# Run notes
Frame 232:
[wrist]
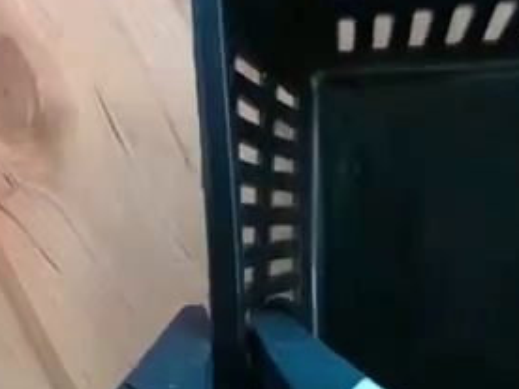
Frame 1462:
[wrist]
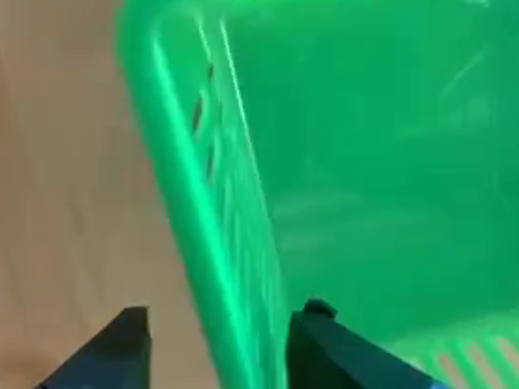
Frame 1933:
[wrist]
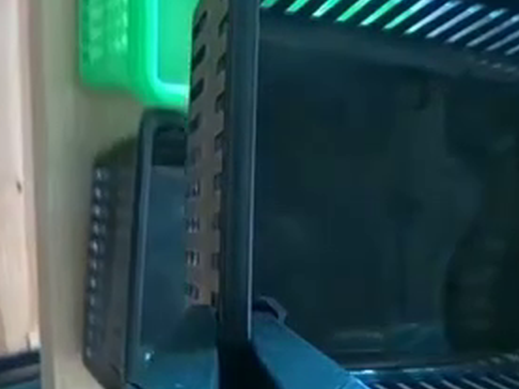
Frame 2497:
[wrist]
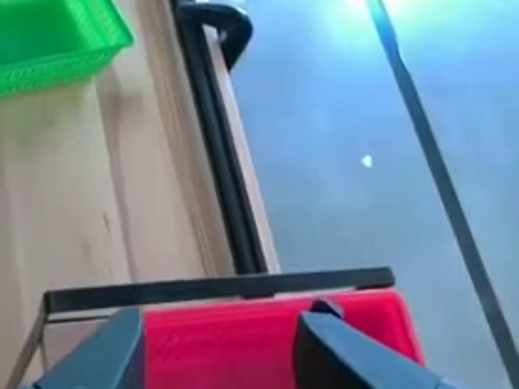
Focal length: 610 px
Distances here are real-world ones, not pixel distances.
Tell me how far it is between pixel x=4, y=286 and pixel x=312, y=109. 1.662 metres
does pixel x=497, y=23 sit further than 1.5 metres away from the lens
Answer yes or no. yes
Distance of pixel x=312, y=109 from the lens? 2.020 metres
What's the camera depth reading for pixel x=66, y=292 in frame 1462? 0.136 metres
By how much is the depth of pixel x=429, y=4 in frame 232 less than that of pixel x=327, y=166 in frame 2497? 1.815 metres
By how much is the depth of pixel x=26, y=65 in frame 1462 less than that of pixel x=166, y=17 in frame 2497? 0.518 metres
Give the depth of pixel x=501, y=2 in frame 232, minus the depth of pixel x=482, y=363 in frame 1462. -0.036 metres
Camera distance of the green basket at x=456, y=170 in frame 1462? 0.142 metres
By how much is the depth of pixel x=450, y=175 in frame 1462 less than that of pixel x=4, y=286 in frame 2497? 0.290 metres
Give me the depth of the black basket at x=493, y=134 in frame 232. 0.139 metres
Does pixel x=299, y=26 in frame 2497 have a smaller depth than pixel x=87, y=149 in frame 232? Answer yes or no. no
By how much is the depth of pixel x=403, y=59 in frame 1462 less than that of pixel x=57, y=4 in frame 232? 0.022 metres
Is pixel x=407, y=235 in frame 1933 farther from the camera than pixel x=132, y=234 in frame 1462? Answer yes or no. yes
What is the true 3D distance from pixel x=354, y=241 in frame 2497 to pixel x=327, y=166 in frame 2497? 0.252 metres
